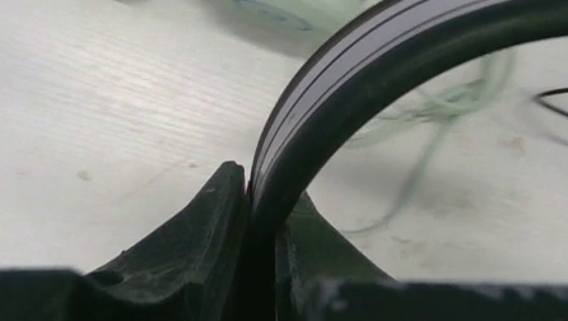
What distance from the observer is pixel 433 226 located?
0.402 metres

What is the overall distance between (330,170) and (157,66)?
0.140m

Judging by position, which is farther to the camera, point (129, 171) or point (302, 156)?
point (129, 171)

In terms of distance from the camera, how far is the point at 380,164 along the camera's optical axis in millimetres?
397

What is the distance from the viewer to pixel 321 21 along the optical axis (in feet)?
1.033

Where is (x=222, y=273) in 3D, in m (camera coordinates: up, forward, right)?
(-0.016, 0.082, -0.009)

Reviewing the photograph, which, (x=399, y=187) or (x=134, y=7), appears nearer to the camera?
(x=134, y=7)

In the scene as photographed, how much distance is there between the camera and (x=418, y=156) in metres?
0.401

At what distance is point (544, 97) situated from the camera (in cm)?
41.6

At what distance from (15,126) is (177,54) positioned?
11.7 centimetres

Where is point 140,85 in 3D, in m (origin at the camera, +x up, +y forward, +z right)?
(0.051, 0.373, -0.098)

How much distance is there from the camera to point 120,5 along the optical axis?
371 mm

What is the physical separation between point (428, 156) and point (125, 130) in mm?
215

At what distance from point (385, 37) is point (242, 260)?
47 mm

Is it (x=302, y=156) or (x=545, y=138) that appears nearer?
(x=302, y=156)

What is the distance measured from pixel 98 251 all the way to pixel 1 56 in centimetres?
14.5

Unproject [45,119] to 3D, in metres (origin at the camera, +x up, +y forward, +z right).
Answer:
(0.028, 0.364, -0.159)

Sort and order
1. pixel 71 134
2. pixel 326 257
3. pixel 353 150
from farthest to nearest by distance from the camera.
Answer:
pixel 353 150, pixel 71 134, pixel 326 257

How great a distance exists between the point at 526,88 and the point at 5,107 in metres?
0.372

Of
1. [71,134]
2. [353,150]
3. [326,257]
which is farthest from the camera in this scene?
[353,150]

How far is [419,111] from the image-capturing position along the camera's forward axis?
15.67 inches

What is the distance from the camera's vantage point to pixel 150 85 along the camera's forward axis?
1.227ft

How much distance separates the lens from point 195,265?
82mm
